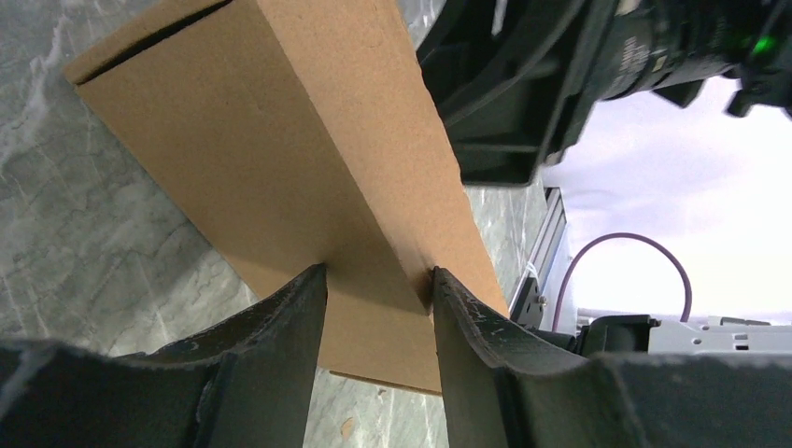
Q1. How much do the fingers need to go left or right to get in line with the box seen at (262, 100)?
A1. left 2.9 cm

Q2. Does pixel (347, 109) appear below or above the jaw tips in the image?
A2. above

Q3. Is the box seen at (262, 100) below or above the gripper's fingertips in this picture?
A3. above

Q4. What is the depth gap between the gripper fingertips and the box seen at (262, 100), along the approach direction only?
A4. approximately 1.1 cm

